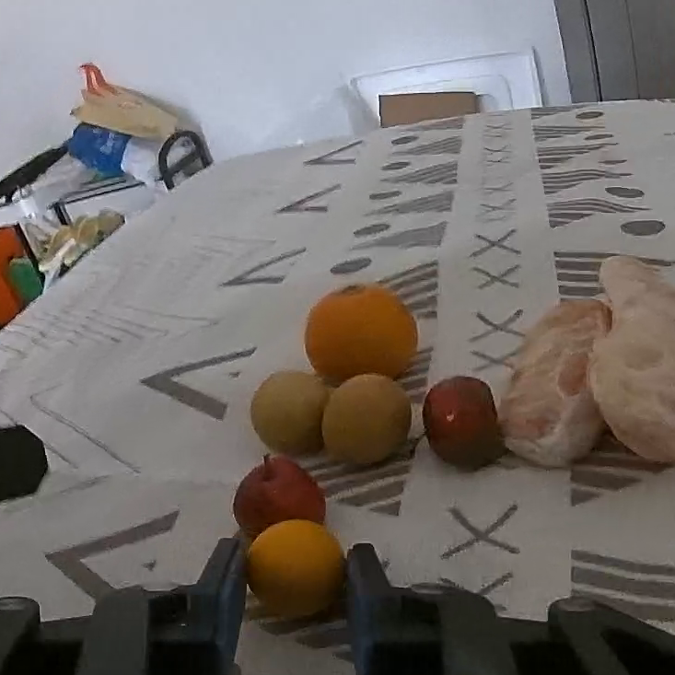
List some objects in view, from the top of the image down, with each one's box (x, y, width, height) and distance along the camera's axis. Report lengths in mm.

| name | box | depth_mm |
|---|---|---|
| blue plastic bag | [66, 123, 66, 54] | 1697 |
| peeled pomelo segment | [498, 300, 113, 167] | 179 |

